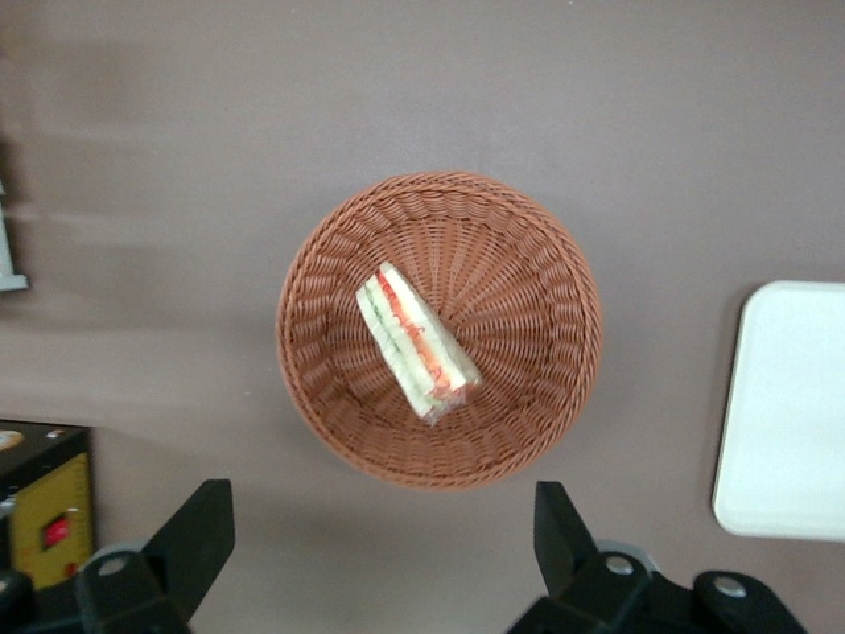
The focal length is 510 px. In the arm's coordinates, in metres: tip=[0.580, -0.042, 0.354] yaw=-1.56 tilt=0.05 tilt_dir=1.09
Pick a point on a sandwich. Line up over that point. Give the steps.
Sandwich: at (416, 344)
Spot straight below the gripper: (421, 343)
Gap right in the picture ≈ -0.005 m
Gap up in the picture ≈ -0.001 m
Picture right, in the arm's axes = (cos(yaw), sin(yaw)) = (cos(-1.56), sin(-1.56)) = (0.011, -1.000)
Picture up, in the arm's axes = (-sin(yaw), cos(yaw)) = (1.000, 0.011)
Move = gap right * picture right + gap up * picture up = -0.005 * (0.011, -1.000) + (-0.001) * (1.000, 0.011) = (-0.001, 0.005) m
New position = tip + move = (0.580, -0.042) + (-0.001, 0.005) = (0.579, -0.037) m
Length of the move = sqrt((-0.001)^2 + 0.005^2) = 0.005 m
Lined up to begin with (within 0.02 m)? 0.005 < 0.02, so yes
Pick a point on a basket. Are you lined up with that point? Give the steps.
Basket: at (528, 252)
Spot straight below the gripper: (421, 343)
Gap right in the picture ≈ 0.098 m
Gap up in the picture ≈ 0.070 m
Picture right, in the arm's axes = (cos(yaw), sin(yaw)) = (cos(-1.56), sin(-1.56)) = (0.011, -1.000)
Picture up, in the arm's axes = (-sin(yaw), cos(yaw)) = (1.000, 0.011)
Move = gap right * picture right + gap up * picture up = 0.098 * (0.011, -1.000) + 0.070 * (1.000, 0.011) = (0.071, -0.097) m
New position = tip + move = (0.580, -0.042) + (0.071, -0.097) = (0.651, -0.139) m
Length of the move = sqrt(0.071^2 + (-0.097)^2) = 0.120 m
Lined up (within 0.02 m)? 0.120 >= 0.02, so no
